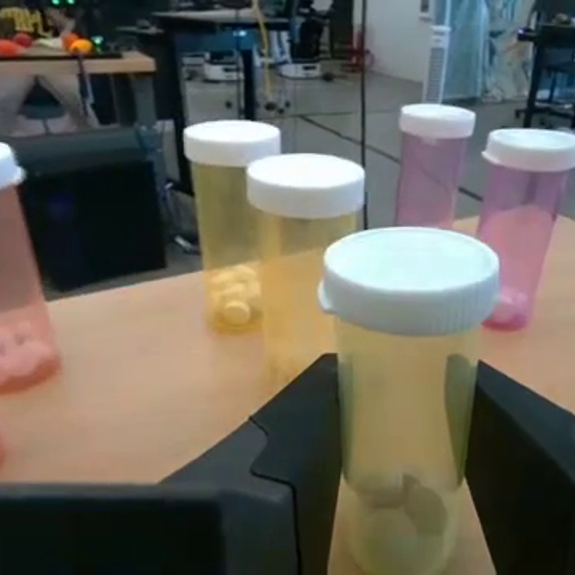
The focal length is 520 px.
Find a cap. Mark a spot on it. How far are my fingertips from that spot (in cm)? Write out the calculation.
Where the fingertips would meet: pixel (392, 383), depth ≈ 11.0 cm
Cap: pixel (409, 285), depth ≈ 7.5 cm
Forward = object depth - fingertip depth = 7.5 - 11.0 = -3.5 cm
Right of the fingertips ≈ -0.1 cm
Down from the fingertips ≈ -2.0 cm
Total distance = √(forward² + right² + down²) = √((-3.5)² + (-0.1)² + (-2.0)²) = 4.0 cm
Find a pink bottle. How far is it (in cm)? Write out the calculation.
Position in the image: (438, 126)
Edge pixels: (401, 164), (462, 167)
Size in pixels = √((462 - 401)² + (167 - 164)²) = 61 px
Actual size ≈ 2.2 cm
Depth = focal length · actual size / size in pixels = 520 · 2.2 / 61 = 18.8 cm
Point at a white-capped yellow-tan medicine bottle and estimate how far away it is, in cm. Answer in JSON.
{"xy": [232, 142], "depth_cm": 14.2}
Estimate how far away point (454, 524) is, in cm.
9.6
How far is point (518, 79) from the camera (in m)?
4.600
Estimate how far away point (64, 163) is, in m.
1.938
